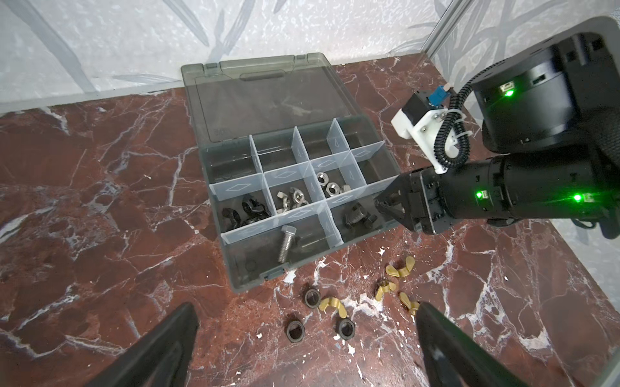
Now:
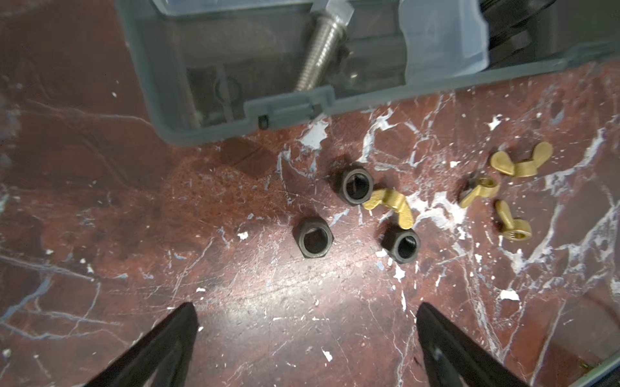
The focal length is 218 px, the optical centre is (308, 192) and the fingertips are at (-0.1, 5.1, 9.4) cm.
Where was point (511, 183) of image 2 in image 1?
[405, 281]
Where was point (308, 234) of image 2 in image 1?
[292, 330]
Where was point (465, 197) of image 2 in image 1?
[376, 294]
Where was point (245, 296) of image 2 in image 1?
[261, 375]
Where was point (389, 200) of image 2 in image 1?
[331, 302]
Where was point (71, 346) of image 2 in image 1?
out of view
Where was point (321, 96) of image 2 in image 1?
[285, 266]
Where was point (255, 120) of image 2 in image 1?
[263, 278]
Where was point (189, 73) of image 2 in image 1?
[236, 262]
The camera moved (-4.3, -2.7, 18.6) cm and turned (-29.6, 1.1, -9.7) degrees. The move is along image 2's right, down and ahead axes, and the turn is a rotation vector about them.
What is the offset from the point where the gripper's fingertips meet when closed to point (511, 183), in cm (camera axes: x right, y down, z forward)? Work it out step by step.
Same point in image 1: (405, 281)
Lens distortion: small
Corrected for the turn = (405, 281) rotated by (29.6, -1.1, 9.7) degrees = (387, 177)
Disparity in x = 387 − 511 = -124 px
Pixels from centre = 387 − 308 = 79 px
Depth = (focal length × move right − pixels from centre × move ahead) ÷ disparity = (218 × (-4.3) − 79 × 18.6) ÷ (-124) = (-937.4 − 1469.4) ÷ (-124) = -2406.8 ÷ (-124) = 19.4 cm
Right of the camera = (x − centre x) × depth ÷ focal length = (511 − 308) × 19.4 ÷ 218 = 18.1 cm
Down from the camera = (y − centre y) × depth ÷ focal length = (183 − 192) × 19.4 ÷ 218 = -0.8 cm
Offset = (right, down, depth) − fingertips = (18.1, -0.8, 19.4) − (-0.1, 5.1, 9.4) = (18.2, -5.9, 10.0) cm
If I closed now, would that point be between the fingertips? no
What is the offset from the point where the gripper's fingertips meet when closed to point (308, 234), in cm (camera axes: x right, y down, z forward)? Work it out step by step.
Same point in image 1: (292, 330)
Lens distortion: small, but non-square pixels can throw off triangulation
Depth by eye ≈ 15.1 cm
Right of the camera ≈ 0.0 cm
Down from the camera ≈ 2.7 cm
Offset = (right, down, depth) − fingertips = (0.0, 2.7, 15.1) − (-0.1, 5.1, 9.4) = (0.1, -2.4, 5.7) cm
If I closed now, would that point be between the fingertips? no
